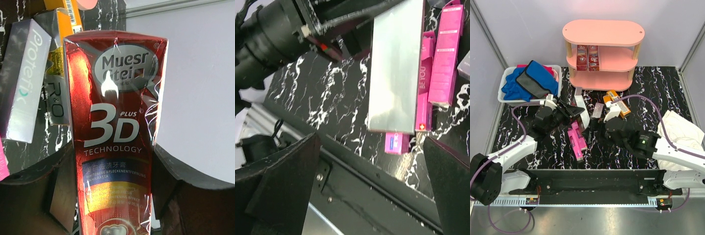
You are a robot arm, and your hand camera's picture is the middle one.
Straight-line range from the fingertips to the pink boxes seen at (446, 53): 23.4cm.
